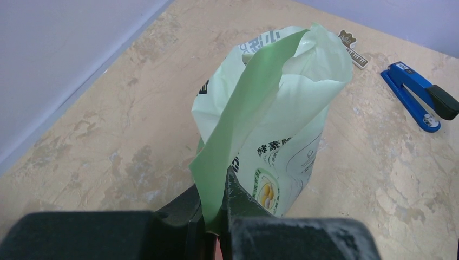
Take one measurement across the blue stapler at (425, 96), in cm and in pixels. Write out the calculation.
Real size ≈ 13.5 cm
Endpoints: (398, 61), (442, 118)
Size in the image = √((442 − 398)² + (118 − 61)²) = 72 px
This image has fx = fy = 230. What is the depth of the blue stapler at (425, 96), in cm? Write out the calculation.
Distance = focal length × real size ÷ size in the image = 230 × 13.5 ÷ 72 = 43.1 cm
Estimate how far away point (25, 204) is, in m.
0.37
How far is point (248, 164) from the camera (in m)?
0.18
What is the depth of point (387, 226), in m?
0.36
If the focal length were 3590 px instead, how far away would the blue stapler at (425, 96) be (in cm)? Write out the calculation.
Distance = focal length × real size ÷ size in the image = 3590 × 13.5 ÷ 72 = 673.1 cm
